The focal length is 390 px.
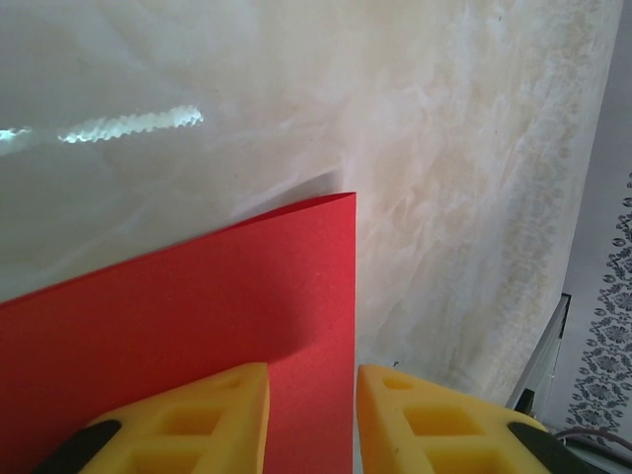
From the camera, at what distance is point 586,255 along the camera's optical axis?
569mm

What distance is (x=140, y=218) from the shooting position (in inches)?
2.59

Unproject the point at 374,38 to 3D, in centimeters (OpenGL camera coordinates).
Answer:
(1.7, 5.4, -10.2)

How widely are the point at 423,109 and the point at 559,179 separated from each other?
273 millimetres

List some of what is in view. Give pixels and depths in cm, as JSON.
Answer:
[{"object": "paper", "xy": [197, 316], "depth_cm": 7.8}]

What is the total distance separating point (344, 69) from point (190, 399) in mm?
82

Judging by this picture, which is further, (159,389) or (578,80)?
(578,80)

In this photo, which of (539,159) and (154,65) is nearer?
(154,65)

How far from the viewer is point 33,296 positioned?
56 mm

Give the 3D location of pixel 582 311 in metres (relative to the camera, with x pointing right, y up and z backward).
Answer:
(0.431, -0.113, -0.608)

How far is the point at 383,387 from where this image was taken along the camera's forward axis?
7.6 cm

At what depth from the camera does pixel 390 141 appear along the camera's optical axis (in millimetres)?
119

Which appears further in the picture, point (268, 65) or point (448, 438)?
point (268, 65)

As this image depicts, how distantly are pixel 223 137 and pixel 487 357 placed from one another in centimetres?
27.3

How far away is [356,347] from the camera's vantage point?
132 mm

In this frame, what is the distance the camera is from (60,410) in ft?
0.206

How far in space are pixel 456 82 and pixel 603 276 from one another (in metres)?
0.581

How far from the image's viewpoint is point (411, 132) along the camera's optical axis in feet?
0.418
